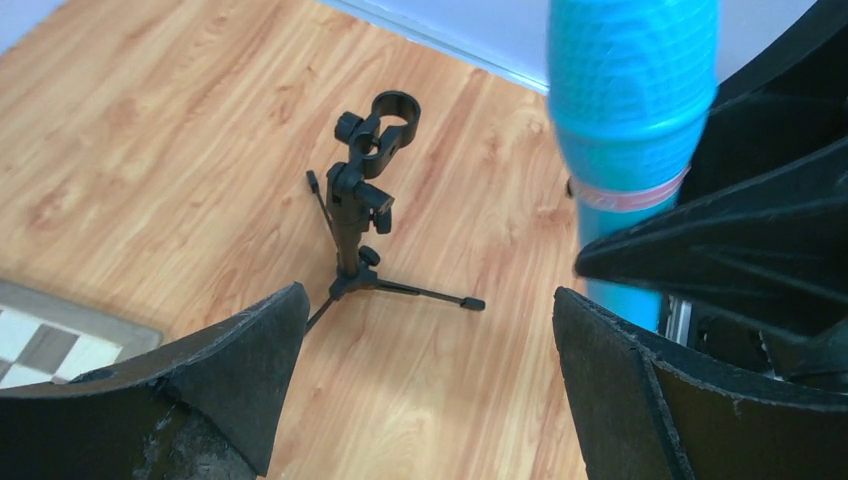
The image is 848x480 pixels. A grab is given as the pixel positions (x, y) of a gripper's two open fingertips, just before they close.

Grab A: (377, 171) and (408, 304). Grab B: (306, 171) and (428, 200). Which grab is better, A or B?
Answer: B

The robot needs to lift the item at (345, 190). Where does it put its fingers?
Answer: [[359, 108], [401, 233]]

